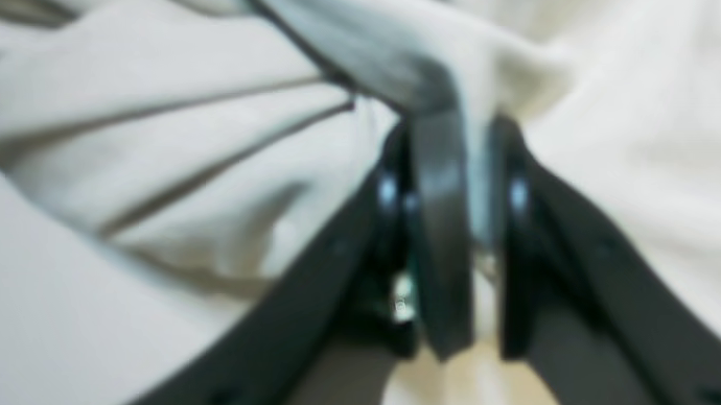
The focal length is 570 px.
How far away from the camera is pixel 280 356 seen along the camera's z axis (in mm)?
68

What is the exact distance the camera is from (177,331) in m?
0.177

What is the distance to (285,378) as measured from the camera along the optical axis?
0.210 ft

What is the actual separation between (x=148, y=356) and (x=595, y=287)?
14.4 cm

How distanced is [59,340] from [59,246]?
0.090 feet

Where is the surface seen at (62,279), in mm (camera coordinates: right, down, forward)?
(-79, 21, 176)

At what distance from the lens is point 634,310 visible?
0.215ft

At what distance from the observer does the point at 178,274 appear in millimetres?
173

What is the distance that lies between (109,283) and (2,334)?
3.2 cm

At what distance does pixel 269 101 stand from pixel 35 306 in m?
0.094

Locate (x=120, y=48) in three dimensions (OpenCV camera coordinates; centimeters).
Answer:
(-5.1, -3.4, 13.7)

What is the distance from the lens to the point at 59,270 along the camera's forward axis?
175 millimetres

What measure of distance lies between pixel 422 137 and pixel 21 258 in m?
0.124

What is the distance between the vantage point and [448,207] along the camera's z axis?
9.9 cm

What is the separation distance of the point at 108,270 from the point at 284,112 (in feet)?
0.247

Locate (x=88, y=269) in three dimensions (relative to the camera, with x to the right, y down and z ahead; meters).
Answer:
(-0.072, 0.018, 0.175)

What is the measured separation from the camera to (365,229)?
0.297 ft

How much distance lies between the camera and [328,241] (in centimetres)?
9.0
